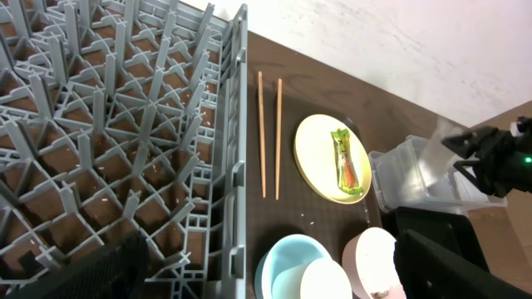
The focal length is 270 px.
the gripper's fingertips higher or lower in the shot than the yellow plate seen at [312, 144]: Lower.
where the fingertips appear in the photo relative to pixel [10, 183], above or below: Below.
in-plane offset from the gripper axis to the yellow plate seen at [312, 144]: 8.6 centimetres to the right / 14.7 centimetres down.
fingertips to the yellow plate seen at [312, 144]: 43.7 centimetres.
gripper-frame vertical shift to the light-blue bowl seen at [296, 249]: 22.0 centimetres down.
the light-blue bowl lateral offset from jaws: 4.0 centimetres to the right.
